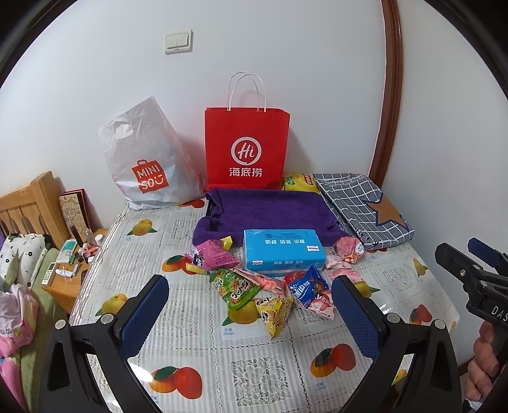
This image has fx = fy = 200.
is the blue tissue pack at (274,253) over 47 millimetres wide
Yep.

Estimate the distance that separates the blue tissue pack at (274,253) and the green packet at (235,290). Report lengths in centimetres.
9.7

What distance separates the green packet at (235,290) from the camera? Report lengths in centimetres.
31.0

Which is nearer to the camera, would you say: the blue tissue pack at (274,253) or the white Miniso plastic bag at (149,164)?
blue tissue pack

